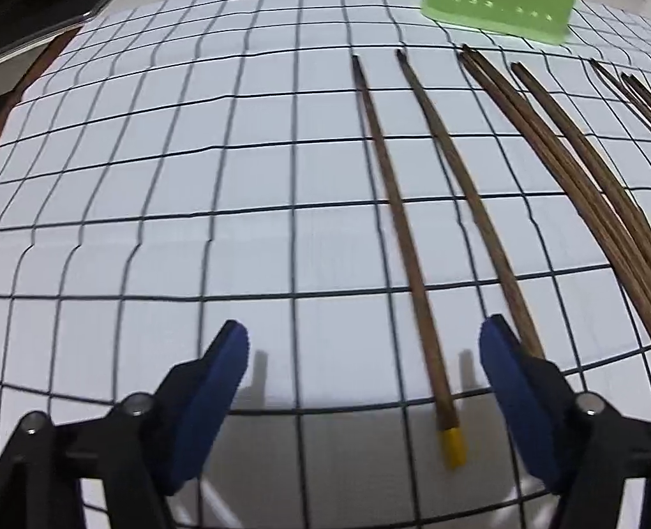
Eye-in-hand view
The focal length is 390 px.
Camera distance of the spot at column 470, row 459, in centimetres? 13
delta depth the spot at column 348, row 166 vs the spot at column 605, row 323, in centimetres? 5
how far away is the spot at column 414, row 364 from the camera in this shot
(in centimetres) 15
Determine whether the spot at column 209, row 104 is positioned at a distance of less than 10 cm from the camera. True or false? False.
